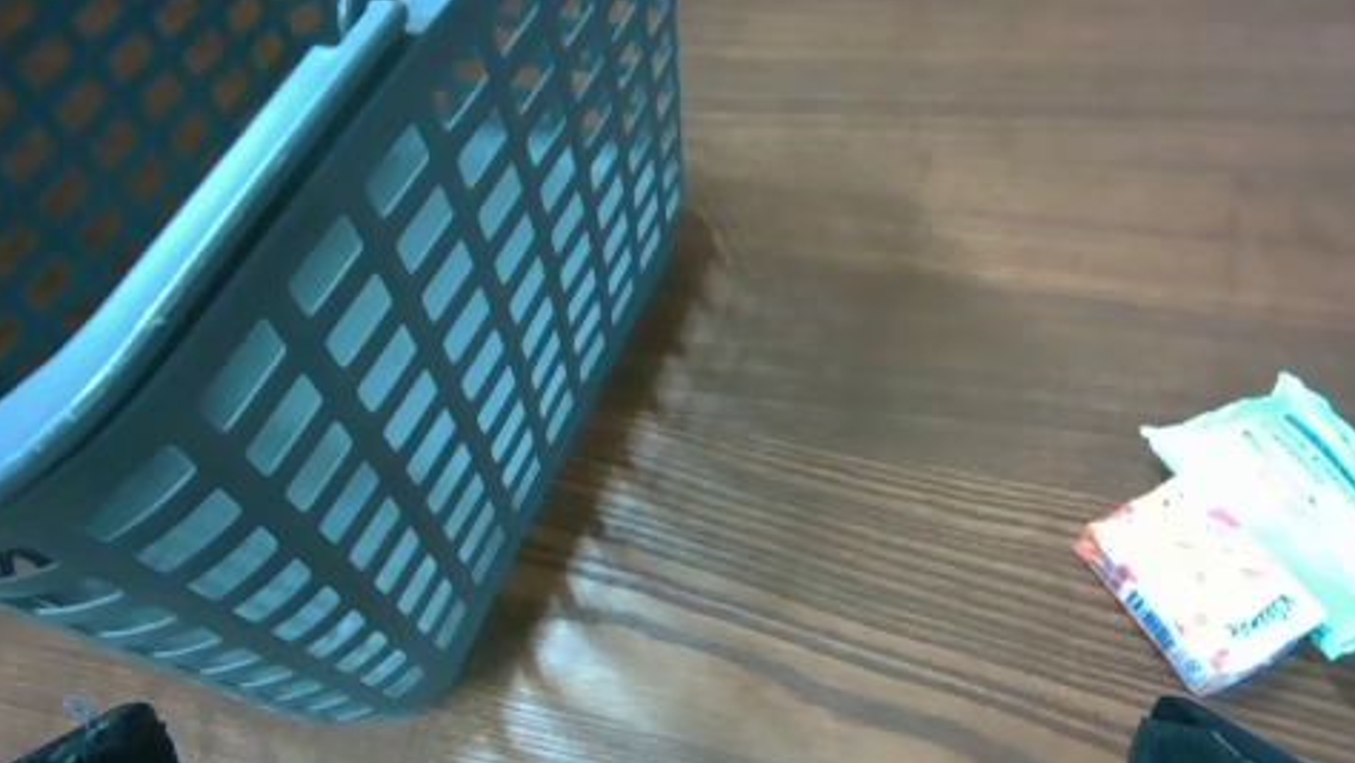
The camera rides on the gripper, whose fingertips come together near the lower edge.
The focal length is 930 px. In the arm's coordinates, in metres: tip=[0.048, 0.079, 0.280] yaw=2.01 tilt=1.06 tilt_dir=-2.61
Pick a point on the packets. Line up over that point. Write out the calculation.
Packets: at (1302, 521)
Where the gripper would land: below the picture
Gap right in the picture ≈ 0.214 m
Gap up in the picture ≈ 0.147 m
Picture right, in the arm's axes = (cos(yaw), sin(yaw)) = (cos(2.01), sin(2.01)) = (-0.425, 0.905)
Picture up, in the arm's axes = (-sin(yaw), cos(yaw)) = (-0.905, -0.425)
Move = gap right · picture right + gap up · picture up = 0.214 · (-0.425, 0.905) + 0.147 · (-0.905, -0.425) = (-0.224, 0.131) m
Goal = tip + move = (0.048, 0.079) + (-0.224, 0.131) = (-0.176, 0.210) m
Length of the move = √((-0.224)² + 0.131²) = 0.259 m
Lined up before moving (within 0.02 m)? 0.259 ≥ 0.02, so no
